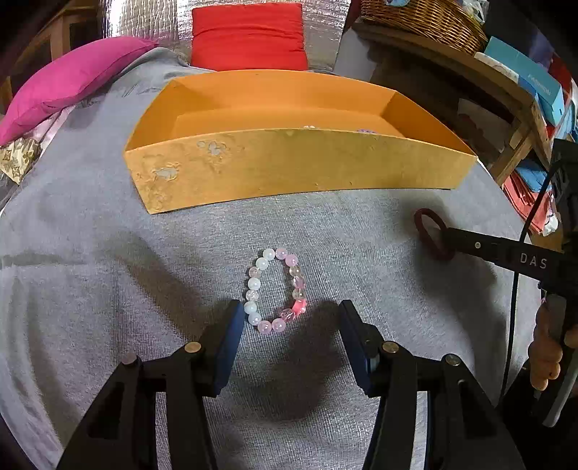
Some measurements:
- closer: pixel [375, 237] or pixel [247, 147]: pixel [247, 147]
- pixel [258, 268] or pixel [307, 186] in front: pixel [258, 268]
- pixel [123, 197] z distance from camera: 15.9 cm
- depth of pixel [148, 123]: 14.6 cm
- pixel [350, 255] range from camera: 15.2 cm
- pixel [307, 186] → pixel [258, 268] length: 8.0 cm
